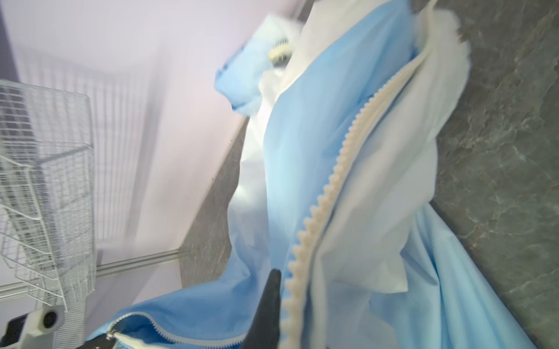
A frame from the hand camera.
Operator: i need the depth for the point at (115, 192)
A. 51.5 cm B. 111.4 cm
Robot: A.
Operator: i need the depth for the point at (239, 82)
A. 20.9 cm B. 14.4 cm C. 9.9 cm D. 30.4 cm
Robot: D.
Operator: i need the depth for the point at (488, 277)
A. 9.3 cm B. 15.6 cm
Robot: B.
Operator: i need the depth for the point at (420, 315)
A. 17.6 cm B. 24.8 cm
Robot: A.
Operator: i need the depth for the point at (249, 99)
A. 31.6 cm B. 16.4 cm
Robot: A.
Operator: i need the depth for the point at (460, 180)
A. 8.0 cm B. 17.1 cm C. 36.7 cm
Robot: B.
